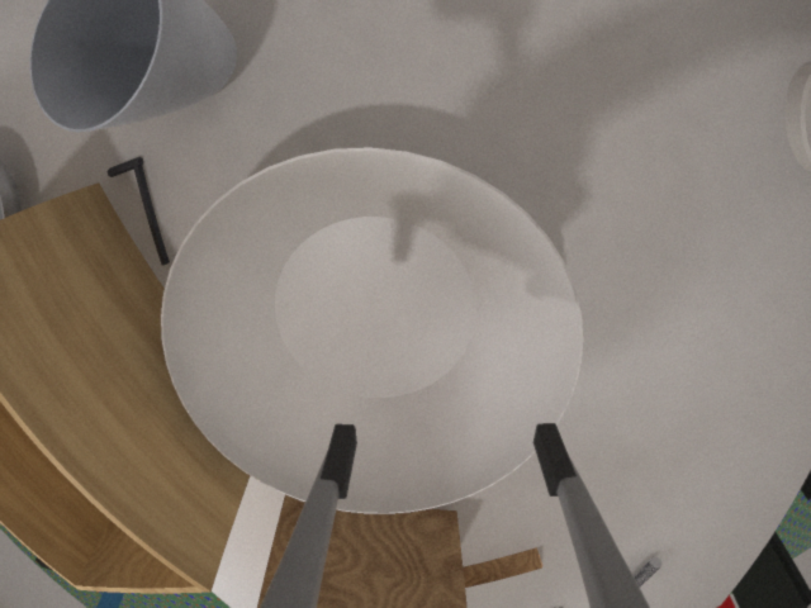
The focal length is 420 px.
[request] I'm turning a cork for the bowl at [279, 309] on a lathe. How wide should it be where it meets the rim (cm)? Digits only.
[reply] 21.9
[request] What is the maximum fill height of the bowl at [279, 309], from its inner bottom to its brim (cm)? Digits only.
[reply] 7.0
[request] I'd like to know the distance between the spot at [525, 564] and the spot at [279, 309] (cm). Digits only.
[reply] 37.3
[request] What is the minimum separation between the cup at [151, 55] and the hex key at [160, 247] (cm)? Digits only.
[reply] 4.6
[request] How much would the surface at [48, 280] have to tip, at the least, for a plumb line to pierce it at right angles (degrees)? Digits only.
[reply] 90
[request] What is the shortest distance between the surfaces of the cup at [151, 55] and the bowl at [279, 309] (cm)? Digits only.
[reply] 5.0
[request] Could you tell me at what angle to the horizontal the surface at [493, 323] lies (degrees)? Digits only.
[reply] 47
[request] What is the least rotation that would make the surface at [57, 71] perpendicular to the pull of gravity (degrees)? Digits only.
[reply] 88
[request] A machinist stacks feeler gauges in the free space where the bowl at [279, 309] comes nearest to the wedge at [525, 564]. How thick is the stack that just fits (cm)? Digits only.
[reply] 22.9
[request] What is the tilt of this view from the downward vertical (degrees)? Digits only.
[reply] 25
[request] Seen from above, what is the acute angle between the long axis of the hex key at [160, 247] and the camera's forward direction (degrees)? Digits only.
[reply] 8
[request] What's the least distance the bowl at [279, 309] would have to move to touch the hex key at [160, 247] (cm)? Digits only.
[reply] 6.1
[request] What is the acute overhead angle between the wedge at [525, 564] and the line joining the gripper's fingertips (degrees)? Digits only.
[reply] 21
